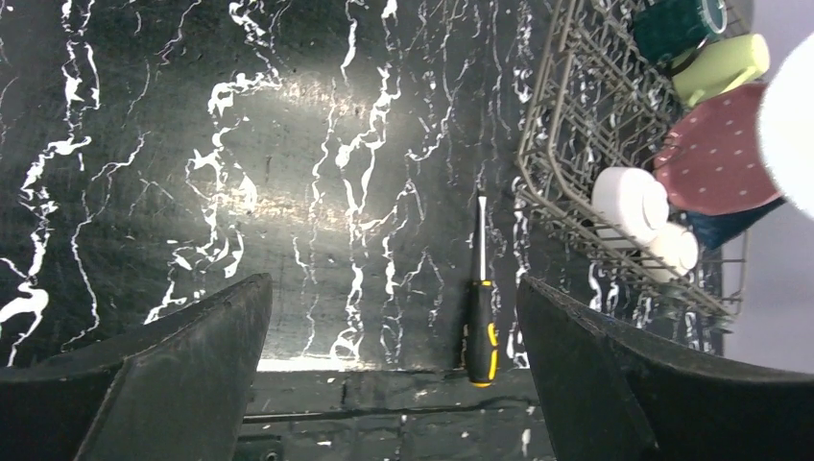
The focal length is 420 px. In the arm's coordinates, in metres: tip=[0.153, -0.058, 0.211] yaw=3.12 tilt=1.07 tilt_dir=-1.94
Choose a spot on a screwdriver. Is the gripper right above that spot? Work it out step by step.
Screwdriver: at (482, 340)
Going straight down, the gripper lands at: (257, 277)
Gap right in the picture ≈ 0.208 m
Gap up in the picture ≈ -0.061 m
Picture right, in the arm's axes = (cos(yaw), sin(yaw)) = (cos(3.12), sin(3.12)) = (-1.000, 0.022)
Picture up, in the arm's axes = (-sin(yaw), cos(yaw)) = (-0.022, -1.000)
Move = gap right * picture right + gap up * picture up = 0.208 * (-1.000, 0.022) + (-0.061) * (-0.022, -1.000) = (-0.207, 0.066) m
Target = tip + move = (0.153, -0.058) + (-0.207, 0.066) = (-0.054, 0.008) m
Length of the move = sqrt((-0.207)^2 + 0.066^2) = 0.217 m
Lined up (within 0.02 m)? 0.217 >= 0.02, so no
